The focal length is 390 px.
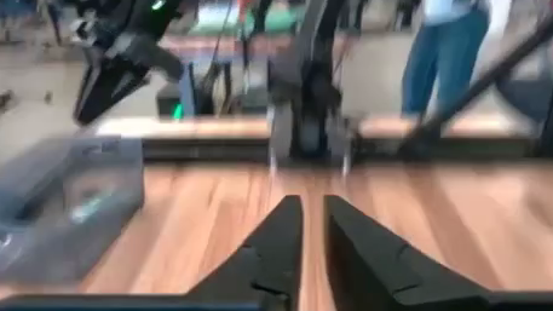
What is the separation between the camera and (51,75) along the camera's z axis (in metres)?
4.434

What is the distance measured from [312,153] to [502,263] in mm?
283

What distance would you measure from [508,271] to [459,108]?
9.61 inches

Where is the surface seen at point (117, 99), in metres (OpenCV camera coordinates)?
(-0.156, -0.055, 0.384)

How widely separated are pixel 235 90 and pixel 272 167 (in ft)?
6.900

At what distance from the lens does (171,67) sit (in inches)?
13.36

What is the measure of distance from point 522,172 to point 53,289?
1.997ft

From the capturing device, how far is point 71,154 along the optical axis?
0.563 m

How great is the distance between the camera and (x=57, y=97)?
3746mm

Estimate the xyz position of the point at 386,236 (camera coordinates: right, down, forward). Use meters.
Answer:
(0.022, 0.016, 0.078)

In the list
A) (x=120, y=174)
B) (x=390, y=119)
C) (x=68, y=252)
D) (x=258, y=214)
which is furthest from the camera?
(x=390, y=119)

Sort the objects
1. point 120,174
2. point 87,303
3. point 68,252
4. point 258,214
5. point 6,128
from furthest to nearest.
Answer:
point 6,128, point 120,174, point 258,214, point 68,252, point 87,303

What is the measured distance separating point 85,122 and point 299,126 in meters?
0.292

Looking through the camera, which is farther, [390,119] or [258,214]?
[390,119]

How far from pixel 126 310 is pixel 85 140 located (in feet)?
1.948

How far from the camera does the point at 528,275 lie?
38.3cm

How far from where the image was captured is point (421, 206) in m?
0.494

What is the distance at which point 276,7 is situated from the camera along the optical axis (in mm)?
1647

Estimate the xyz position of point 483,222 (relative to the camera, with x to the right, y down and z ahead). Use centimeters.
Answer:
(24.3, 7.8, 45.9)

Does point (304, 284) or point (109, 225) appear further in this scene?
point (109, 225)

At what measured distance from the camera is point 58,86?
401.9 centimetres

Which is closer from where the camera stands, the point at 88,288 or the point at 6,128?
the point at 88,288

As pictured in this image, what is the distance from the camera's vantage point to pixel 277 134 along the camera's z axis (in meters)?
0.625
